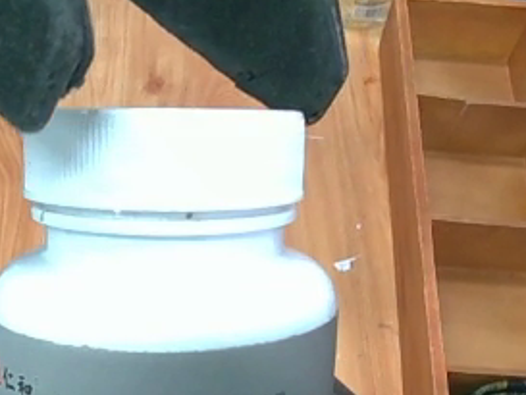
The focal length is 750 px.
the white cap @ (155, 160) measured width: 0.5 in
the white cap @ (155, 160) size along longest axis: 1.4 in
the bottle @ (162, 338) depth (from camera): 3.4 in
